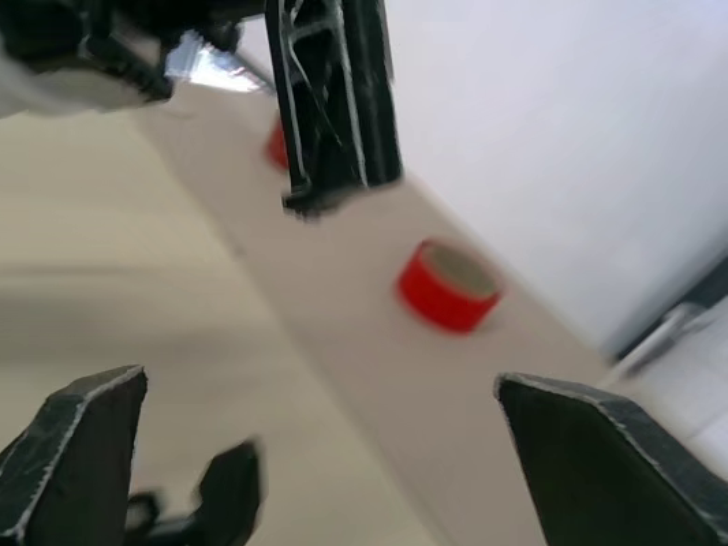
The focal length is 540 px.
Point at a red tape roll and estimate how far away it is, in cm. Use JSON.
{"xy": [444, 283], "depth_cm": 50.1}
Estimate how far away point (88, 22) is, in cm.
14.4
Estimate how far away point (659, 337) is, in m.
0.450
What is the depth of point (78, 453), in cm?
7.0
